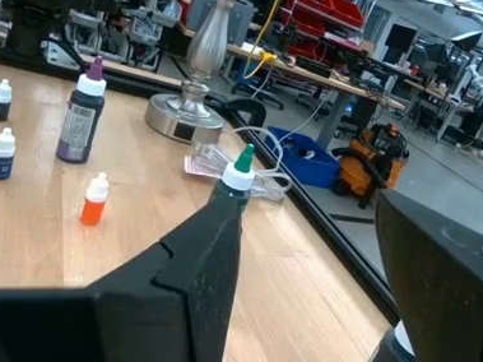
Edge to edge, the purple-capped bottle near x=84, y=107 spans 3.3 cm.
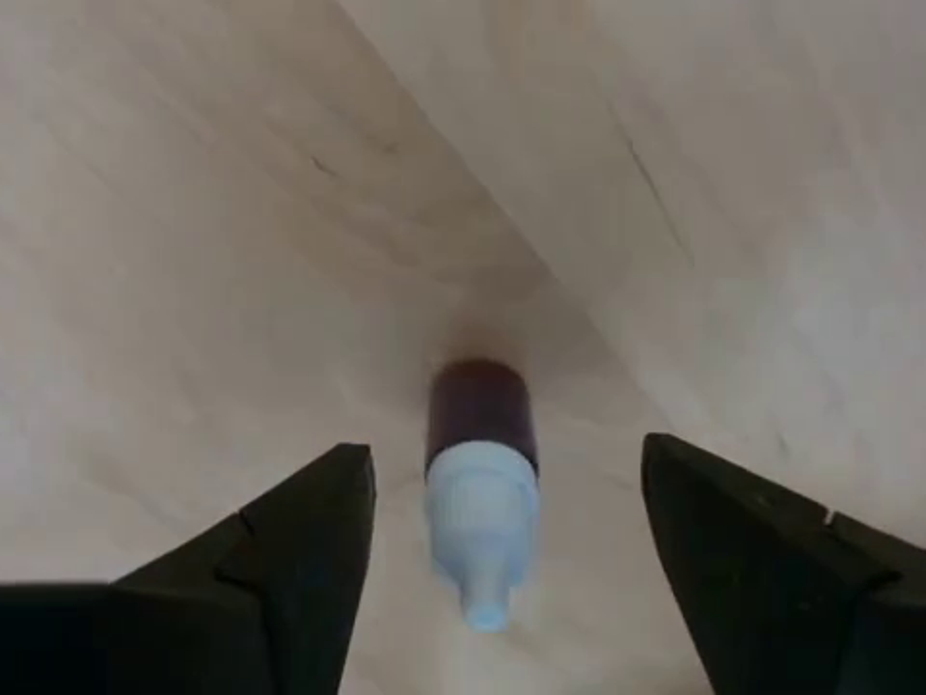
Edge to edge, the white cap spans 1.6 cm.
